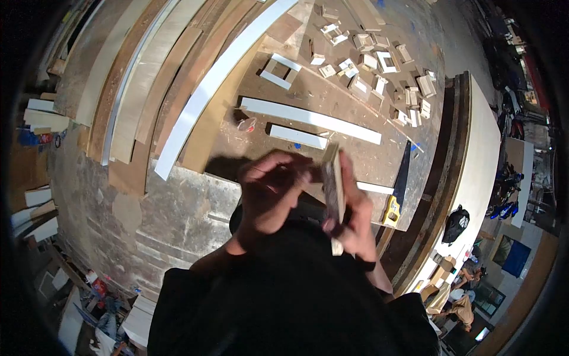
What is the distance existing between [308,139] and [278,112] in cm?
13.9

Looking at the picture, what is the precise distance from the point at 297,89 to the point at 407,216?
77.7cm

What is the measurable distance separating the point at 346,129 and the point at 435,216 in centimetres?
103.4

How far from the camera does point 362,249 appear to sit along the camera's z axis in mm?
254

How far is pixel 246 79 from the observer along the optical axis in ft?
1.824

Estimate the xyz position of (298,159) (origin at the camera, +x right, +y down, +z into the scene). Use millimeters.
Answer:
(12, -21, 221)

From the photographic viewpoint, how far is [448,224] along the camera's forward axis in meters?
0.883

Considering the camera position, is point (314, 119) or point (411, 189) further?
point (411, 189)

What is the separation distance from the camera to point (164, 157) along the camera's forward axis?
0.520 m

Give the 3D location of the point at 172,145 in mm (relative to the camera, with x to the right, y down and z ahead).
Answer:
(-387, -108, 518)

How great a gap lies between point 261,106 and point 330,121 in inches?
9.84

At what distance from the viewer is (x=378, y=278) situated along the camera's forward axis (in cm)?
30.4

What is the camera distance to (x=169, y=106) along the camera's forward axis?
0.512 metres

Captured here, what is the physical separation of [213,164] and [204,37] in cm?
49.4

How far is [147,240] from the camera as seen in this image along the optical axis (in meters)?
1.151

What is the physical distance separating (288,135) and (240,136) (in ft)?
0.540

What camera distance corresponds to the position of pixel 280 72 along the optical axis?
1.877 ft

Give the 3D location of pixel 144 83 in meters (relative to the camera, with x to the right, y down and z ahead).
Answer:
(-0.500, -0.325, 0.428)

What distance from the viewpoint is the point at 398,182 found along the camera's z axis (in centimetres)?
71.2

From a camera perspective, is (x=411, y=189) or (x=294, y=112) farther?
(x=411, y=189)
